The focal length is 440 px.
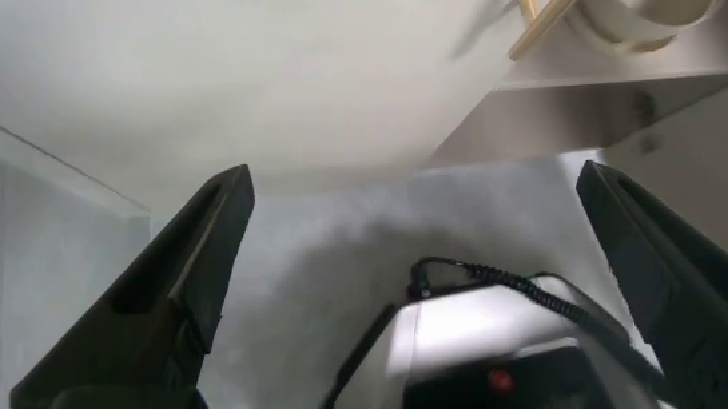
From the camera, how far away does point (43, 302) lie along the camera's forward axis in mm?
430

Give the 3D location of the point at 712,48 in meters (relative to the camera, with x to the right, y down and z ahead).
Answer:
(0.417, -0.186, 0.492)

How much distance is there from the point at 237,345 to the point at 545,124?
655 millimetres

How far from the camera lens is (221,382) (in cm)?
72.9

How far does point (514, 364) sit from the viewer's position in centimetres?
56.6

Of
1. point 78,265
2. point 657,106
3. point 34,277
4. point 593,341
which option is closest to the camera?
point 34,277

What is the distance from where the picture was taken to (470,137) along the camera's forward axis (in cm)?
73.8

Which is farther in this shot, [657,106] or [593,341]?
[657,106]

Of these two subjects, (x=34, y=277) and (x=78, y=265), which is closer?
(x=34, y=277)

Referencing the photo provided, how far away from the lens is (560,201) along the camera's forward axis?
87.4 cm

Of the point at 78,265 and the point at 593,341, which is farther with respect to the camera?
the point at 593,341

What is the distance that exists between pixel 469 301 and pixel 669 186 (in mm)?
419

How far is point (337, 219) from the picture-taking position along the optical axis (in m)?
0.800

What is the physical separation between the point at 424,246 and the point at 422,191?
0.342ft

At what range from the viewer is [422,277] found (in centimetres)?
60.5

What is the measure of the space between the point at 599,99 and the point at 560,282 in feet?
1.288

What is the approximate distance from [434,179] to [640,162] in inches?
14.36

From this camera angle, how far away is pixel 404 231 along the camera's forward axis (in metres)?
0.815

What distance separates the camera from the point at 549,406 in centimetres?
55.0

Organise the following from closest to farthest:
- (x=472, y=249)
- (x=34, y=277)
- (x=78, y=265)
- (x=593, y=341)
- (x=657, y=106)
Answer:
1. (x=34, y=277)
2. (x=78, y=265)
3. (x=593, y=341)
4. (x=657, y=106)
5. (x=472, y=249)

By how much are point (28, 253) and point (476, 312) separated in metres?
0.485

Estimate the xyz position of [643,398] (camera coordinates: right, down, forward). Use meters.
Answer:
(0.370, 0.257, 0.557)

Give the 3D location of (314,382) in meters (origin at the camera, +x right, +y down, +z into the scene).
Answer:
(-0.082, 0.301, 0.747)
